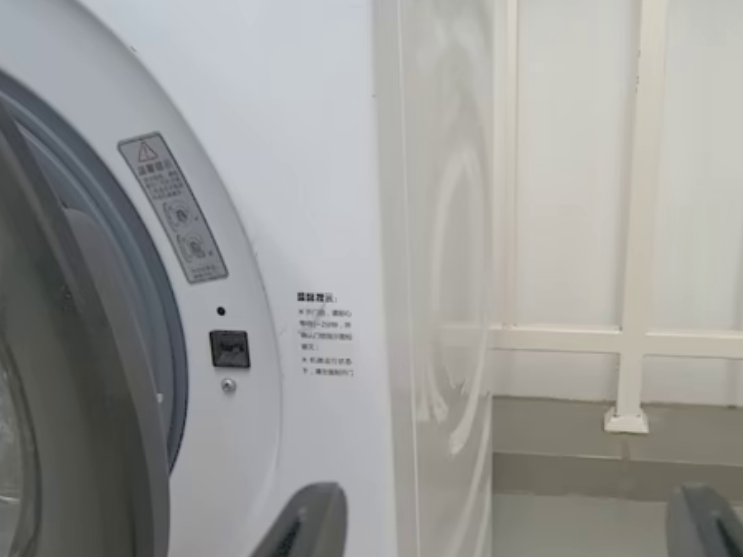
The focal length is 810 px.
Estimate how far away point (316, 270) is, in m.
0.42
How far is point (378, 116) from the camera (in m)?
0.40
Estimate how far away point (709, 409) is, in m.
1.38
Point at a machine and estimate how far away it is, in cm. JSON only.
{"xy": [30, 258], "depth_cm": 32.1}
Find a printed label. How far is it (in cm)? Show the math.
Location: (147, 156)
Endpoints: (138, 138), (213, 280)
Size in pixels = sqrt((213 - 138)**2 + (280 - 138)**2) = 161 px
True size ~ 8.4 cm
Depth = focal length * true size / size in pixels = 810 * 8.4 / 161 = 42.3 cm
